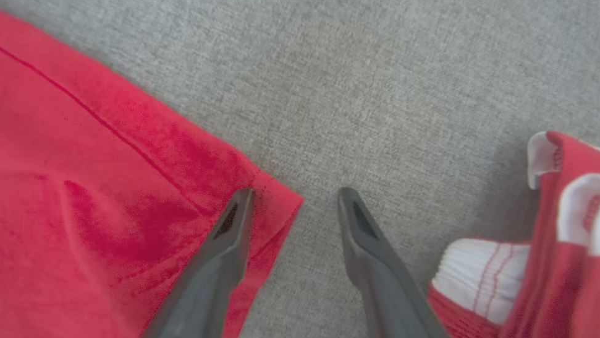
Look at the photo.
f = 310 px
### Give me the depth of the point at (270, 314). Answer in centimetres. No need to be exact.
10 centimetres

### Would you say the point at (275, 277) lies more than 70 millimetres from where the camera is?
yep

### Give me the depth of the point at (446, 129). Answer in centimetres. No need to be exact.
10 centimetres

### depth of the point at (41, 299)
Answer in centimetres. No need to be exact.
10 centimetres

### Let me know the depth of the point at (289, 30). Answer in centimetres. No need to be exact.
10 centimetres

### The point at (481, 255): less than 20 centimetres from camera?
yep

